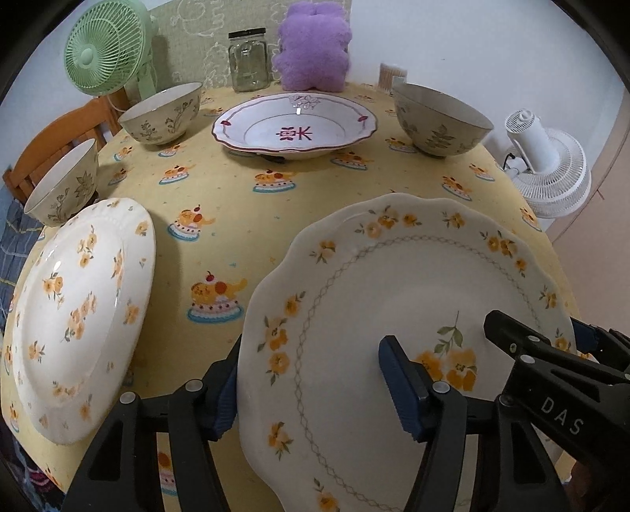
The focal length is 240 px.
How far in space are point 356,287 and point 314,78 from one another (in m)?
0.409

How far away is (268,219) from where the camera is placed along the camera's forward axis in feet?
0.579

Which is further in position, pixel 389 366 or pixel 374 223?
pixel 374 223

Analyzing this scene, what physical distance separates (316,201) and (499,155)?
74.9 centimetres

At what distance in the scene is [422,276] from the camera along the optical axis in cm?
14.0

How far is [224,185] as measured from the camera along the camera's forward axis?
0.198 m

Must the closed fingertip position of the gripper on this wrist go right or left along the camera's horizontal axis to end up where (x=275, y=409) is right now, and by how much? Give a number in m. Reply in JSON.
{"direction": "left", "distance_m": 0.018}

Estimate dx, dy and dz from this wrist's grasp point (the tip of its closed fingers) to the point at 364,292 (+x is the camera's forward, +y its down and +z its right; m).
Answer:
(0.001, -0.025, 0.026)

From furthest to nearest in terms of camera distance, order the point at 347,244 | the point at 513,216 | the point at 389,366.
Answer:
1. the point at 513,216
2. the point at 347,244
3. the point at 389,366

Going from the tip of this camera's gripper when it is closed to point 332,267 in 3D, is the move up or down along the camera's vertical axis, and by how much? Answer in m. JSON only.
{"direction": "up", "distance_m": 0.039}

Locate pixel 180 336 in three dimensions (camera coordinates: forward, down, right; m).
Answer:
(0.128, 0.038, -0.083)

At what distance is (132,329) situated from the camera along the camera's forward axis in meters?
0.094

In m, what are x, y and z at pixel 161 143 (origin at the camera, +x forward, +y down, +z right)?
(0.241, -0.177, -0.211)

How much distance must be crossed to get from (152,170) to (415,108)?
11.72 inches

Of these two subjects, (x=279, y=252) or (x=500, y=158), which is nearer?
(x=279, y=252)

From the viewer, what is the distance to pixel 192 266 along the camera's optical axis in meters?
0.153

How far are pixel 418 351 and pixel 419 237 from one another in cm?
7.1

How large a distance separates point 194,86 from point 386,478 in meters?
0.447

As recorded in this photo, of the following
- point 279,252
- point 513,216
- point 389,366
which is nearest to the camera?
point 389,366

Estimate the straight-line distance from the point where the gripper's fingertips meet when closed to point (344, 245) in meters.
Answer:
0.053

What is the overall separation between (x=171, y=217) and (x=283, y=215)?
10.1 cm

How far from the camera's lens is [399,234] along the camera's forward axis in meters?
0.142

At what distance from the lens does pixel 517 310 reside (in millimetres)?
124

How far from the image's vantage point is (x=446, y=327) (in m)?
0.129

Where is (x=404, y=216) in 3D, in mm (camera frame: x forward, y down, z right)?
(141, -36, 54)

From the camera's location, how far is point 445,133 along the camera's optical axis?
18.6 centimetres

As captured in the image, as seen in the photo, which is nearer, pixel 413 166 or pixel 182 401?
pixel 182 401
